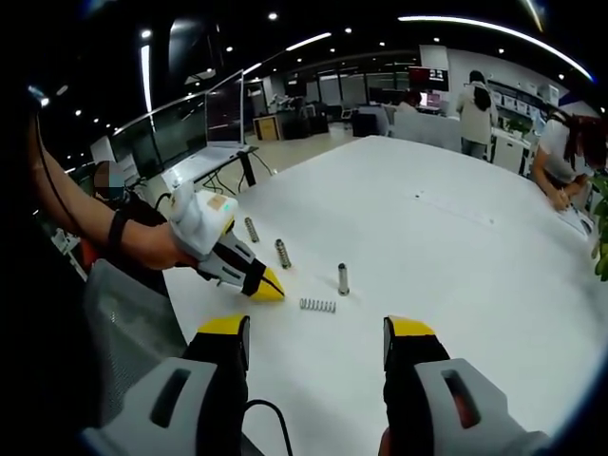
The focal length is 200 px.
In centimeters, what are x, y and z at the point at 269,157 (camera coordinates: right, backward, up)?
(-84.2, -373.4, 149.1)

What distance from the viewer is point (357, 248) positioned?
14.11 inches

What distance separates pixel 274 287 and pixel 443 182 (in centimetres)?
57.3

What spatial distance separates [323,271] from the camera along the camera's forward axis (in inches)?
12.93

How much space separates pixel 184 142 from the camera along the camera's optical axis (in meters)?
4.512

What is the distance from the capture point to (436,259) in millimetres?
303

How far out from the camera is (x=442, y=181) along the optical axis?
0.523 m

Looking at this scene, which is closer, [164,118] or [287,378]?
[287,378]

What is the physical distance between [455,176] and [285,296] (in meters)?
0.664

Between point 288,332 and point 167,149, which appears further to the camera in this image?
point 167,149

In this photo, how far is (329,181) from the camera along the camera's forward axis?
23.72 inches

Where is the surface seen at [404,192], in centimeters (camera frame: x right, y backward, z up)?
(25.0, -49.6, 10.8)

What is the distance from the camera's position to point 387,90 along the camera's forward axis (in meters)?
3.908

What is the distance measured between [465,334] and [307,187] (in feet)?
1.765

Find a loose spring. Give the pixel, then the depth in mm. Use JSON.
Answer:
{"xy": [318, 305], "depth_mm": 278}

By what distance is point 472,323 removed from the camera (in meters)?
0.195

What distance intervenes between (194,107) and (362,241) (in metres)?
6.349

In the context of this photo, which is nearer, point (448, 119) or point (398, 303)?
point (398, 303)
